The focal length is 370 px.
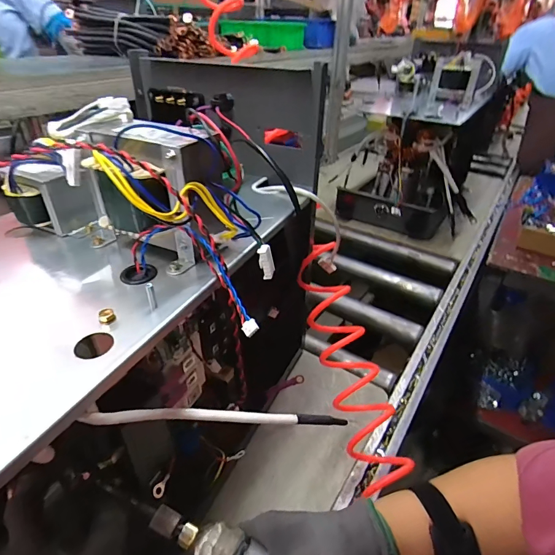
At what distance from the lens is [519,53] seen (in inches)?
56.20

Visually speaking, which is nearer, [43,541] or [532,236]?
[43,541]

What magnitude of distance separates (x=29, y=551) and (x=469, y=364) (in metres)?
1.17

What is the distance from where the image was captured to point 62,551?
10.26 inches

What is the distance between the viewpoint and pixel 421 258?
3.072 ft

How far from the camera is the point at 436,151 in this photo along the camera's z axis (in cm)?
95.4

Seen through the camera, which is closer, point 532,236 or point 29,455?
point 29,455

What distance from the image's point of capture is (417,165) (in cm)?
101.5

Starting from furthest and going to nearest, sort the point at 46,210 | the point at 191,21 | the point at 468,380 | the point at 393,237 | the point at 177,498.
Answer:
the point at 468,380 → the point at 393,237 → the point at 191,21 → the point at 177,498 → the point at 46,210

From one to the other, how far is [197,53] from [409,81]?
58.1 cm

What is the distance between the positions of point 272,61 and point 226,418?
40.55 inches

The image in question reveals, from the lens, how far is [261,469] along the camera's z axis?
0.48 meters

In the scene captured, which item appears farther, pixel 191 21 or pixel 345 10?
pixel 345 10

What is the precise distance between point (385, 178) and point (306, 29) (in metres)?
0.59

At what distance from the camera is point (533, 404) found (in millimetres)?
1053

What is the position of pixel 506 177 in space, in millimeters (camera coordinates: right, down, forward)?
(852, -371, 1372)

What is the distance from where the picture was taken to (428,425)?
1.13m

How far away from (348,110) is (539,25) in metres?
0.98

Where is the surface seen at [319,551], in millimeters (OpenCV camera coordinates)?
(32, 206, 278)

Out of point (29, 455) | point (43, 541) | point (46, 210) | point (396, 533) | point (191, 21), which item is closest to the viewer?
point (29, 455)

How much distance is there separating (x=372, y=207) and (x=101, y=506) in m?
0.90

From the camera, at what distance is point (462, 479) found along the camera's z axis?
32.4 cm

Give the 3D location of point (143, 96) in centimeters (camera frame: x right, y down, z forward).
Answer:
(-18.8, -25.4, 51.8)
